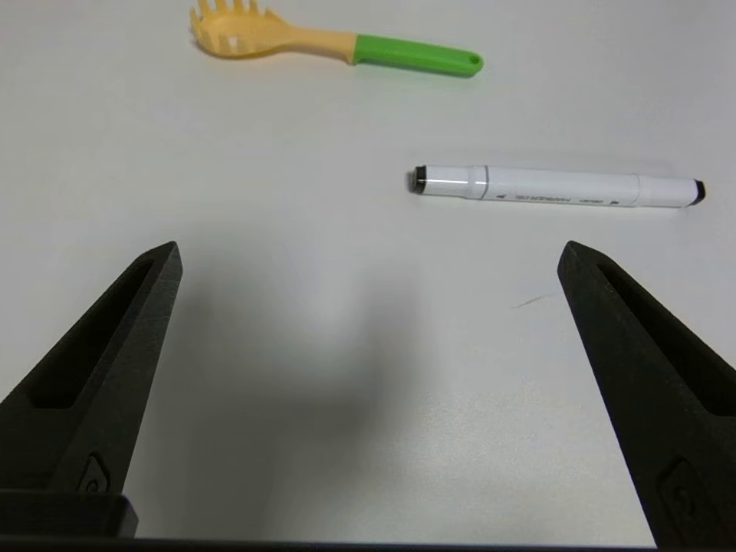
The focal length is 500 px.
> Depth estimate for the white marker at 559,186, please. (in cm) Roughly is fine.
It's roughly 27cm from the lens.
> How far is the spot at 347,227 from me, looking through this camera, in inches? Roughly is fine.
The depth is 10in.
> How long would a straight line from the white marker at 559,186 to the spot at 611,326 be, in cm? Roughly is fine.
Close to 19cm.
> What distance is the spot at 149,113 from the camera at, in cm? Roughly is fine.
The depth is 28cm.
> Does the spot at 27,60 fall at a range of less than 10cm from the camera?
Nope.
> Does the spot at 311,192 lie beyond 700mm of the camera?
Nope.
